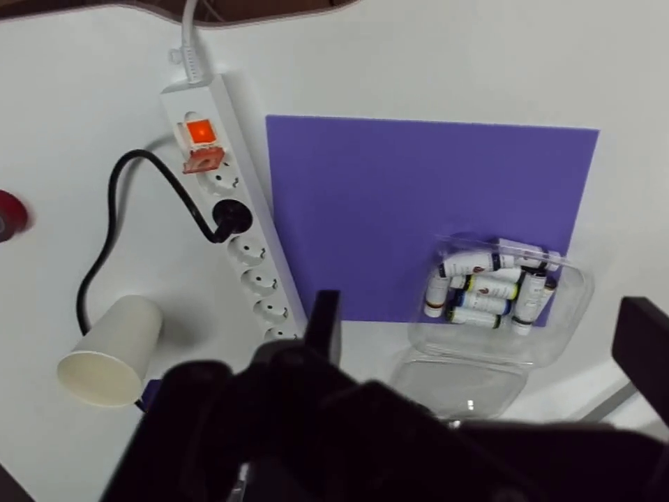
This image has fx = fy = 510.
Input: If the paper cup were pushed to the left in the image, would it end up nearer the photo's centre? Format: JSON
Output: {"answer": "no"}
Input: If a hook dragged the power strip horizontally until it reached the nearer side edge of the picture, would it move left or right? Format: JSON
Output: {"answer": "left"}
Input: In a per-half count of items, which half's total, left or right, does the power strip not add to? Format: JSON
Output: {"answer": "right"}
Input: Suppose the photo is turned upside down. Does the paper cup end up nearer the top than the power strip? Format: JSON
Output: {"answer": "yes"}
